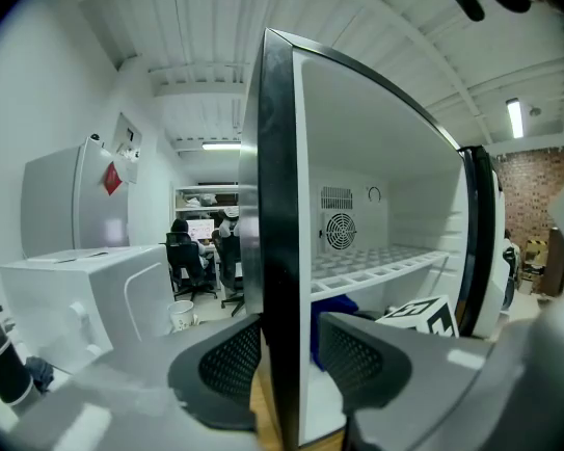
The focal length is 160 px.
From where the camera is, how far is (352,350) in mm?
58

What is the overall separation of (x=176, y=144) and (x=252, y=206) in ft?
13.248

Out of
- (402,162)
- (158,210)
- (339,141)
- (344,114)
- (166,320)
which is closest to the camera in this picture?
(344,114)

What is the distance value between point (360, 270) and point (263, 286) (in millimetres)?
155

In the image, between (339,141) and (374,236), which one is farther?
(374,236)

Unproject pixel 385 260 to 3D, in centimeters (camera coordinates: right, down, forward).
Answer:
(17.3, 5.7, 22.8)

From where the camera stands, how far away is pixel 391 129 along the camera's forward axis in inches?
6.43

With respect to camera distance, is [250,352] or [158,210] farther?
[158,210]

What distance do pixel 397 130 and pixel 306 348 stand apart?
0.262m

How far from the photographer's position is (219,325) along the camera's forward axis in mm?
72

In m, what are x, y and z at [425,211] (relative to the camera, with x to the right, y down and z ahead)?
(0.326, -0.037, 0.281)

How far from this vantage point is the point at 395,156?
9.34 inches

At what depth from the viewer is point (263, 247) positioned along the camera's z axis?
92mm

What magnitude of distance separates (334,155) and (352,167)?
0.077 meters

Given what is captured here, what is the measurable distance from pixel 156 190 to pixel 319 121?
296.3 cm

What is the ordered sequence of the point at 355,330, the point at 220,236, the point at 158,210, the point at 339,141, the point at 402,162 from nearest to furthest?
the point at 355,330, the point at 339,141, the point at 402,162, the point at 220,236, the point at 158,210

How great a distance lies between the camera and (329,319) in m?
0.081

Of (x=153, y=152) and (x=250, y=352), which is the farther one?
(x=153, y=152)

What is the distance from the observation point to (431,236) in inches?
10.49

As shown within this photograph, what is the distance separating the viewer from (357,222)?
0.349m

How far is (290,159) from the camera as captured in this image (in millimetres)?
81

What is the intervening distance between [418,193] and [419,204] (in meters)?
0.025

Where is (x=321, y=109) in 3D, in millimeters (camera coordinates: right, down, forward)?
(40, -123, 143)
